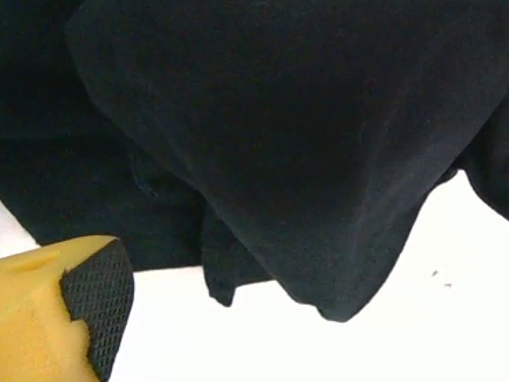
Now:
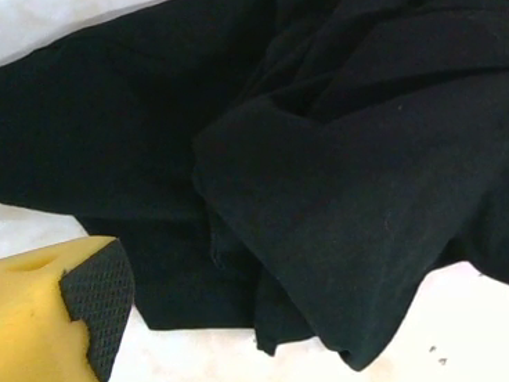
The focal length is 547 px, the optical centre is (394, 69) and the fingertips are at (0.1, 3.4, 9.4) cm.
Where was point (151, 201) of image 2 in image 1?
[47, 111]
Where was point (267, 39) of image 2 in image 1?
out of view
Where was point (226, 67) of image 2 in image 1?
out of view
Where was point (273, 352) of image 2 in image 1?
[230, 299]
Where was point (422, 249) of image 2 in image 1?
[421, 169]
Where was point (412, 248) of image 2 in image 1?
[407, 169]
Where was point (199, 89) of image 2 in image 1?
out of view
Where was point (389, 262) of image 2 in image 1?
[372, 191]
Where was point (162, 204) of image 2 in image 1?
[64, 114]
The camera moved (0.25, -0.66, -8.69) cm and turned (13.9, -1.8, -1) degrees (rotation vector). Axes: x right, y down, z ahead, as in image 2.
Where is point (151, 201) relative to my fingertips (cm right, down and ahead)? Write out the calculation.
Match in image 1: (47, 111)
Lens distortion: small
Corrected for the turn = (47, 111) rotated by (-13.9, 1.8, 1) degrees = (53, 241)
Disparity in x = 53 − 151 = -98 px
Pixels from centre = 53 − 394 = -341 px
Depth = (focal length × move right − pixels from centre × move ahead) ÷ disparity = (547 × 0.25 − (-341) × (-8.69)) ÷ (-98) = (136.75 − 2963.29) ÷ (-98) = -2826.54 ÷ (-98) = 28.8 cm
Right of the camera = (x − centre x) × depth ÷ focal length = (151 − 394) × 28.8 ÷ 547 = -12.8 cm
Down from the camera = (y − centre y) × depth ÷ focal length = (201 − 69) × 28.8 ÷ 547 = 6.9 cm
Offset = (right, down, depth) − fingertips = (-12.8, 6.9, 28.8) − (0.1, 3.4, 9.4) = (-12.9, 3.5, 19.4) cm
Is that point where the fingertips would close? no
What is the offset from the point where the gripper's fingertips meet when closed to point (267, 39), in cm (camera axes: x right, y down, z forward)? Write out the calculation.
Match in image 1: out of view, so can't triangulate
Estimated depth ≈ 33.3 cm
Right of the camera = (x − centre x) × depth ÷ focal length = (267 − 394) × 33.3 ÷ 547 = -7.7 cm
Down from the camera = (y − centre y) × depth ÷ focal length = (39 − 69) × 33.3 ÷ 547 = -1.8 cm
Offset = (right, down, depth) − fingertips = (-7.7, -1.8, 33.3) − (0.1, 3.4, 9.4) = (-7.8, -5.2, 23.9) cm
Is that point where the fingertips would close? no
